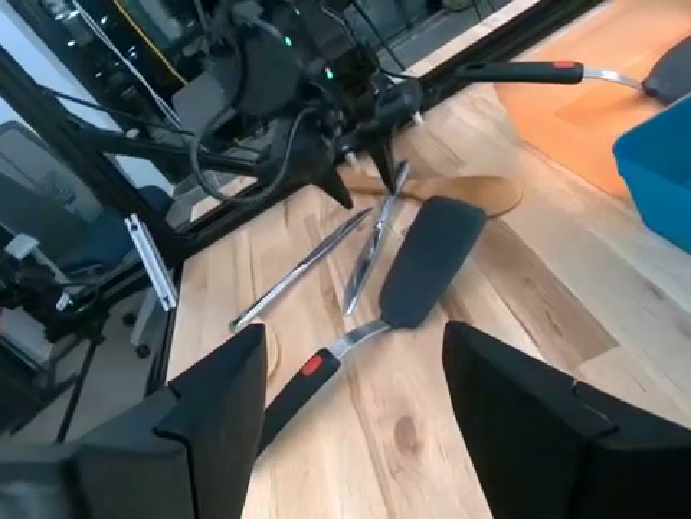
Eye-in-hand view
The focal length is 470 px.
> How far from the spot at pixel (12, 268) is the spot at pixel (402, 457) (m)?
0.692 metres
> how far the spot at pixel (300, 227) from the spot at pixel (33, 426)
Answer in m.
2.683 metres
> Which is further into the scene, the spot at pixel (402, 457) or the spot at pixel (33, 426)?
the spot at pixel (33, 426)
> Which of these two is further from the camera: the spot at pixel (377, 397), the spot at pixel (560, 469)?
the spot at pixel (377, 397)
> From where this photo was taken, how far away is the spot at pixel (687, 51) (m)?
0.463 metres
